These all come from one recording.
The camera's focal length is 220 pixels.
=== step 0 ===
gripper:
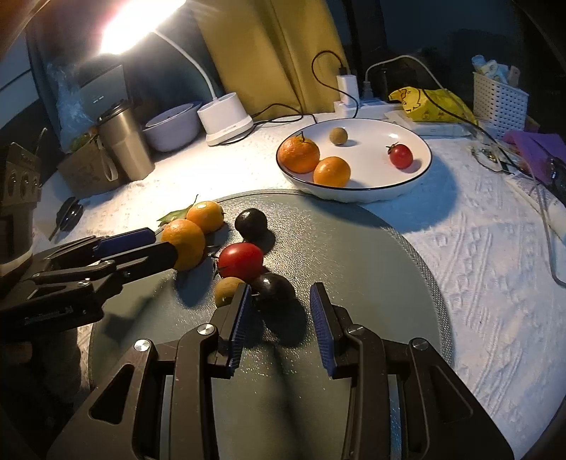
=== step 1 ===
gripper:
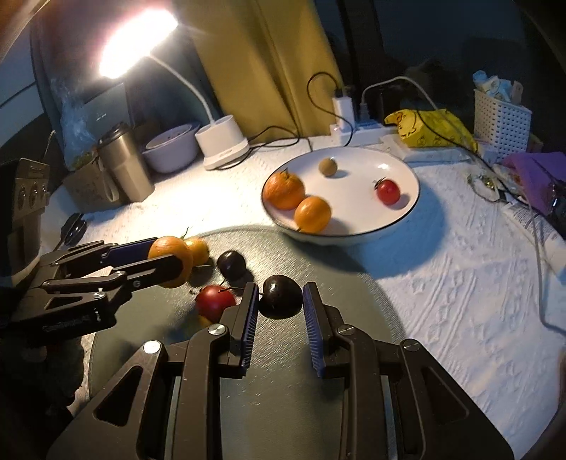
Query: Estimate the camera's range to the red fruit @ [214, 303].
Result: As far as I can tell, the red fruit @ [214, 303] is 15.4 centimeters from the camera.
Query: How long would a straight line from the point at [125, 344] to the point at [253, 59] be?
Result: The distance separating the point at [125, 344] and the point at [253, 59] is roughly 46.2 centimeters.
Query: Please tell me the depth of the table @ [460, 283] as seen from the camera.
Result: As far as I can tell, the table @ [460, 283] is 13.3 centimeters from the camera.
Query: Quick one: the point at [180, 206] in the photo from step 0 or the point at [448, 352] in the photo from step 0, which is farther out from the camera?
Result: Given the point at [448, 352] in the photo from step 0 and the point at [180, 206] in the photo from step 0, the farther one from the lens is the point at [180, 206] in the photo from step 0.
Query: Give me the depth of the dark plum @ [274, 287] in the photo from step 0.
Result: The dark plum @ [274, 287] in the photo from step 0 lies at roughly 12.8 centimeters from the camera.
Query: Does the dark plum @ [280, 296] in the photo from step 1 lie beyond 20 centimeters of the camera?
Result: No.
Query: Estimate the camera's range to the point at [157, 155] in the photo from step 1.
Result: In camera coordinates, the point at [157, 155] in the photo from step 1 has a depth of 38.7 centimeters.
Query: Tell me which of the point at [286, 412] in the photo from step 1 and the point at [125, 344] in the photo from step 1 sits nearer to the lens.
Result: Comparing the point at [286, 412] in the photo from step 1 with the point at [125, 344] in the photo from step 1, the nearer to the camera is the point at [286, 412] in the photo from step 1.
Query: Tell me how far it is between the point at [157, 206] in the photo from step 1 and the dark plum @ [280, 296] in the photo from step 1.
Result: The dark plum @ [280, 296] in the photo from step 1 lies at a distance from the point at [157, 206] in the photo from step 1 of about 33.2 centimeters.
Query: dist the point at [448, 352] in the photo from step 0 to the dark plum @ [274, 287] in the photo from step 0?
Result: The point at [448, 352] in the photo from step 0 and the dark plum @ [274, 287] in the photo from step 0 are 12.1 centimeters apart.
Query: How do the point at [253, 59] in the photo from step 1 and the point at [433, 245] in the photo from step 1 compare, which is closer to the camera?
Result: Of the point at [253, 59] in the photo from step 1 and the point at [433, 245] in the photo from step 1, the lower depth value goes to the point at [433, 245] in the photo from step 1.
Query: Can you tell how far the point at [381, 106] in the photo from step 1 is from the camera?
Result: The depth of the point at [381, 106] in the photo from step 1 is 30.7 centimeters.
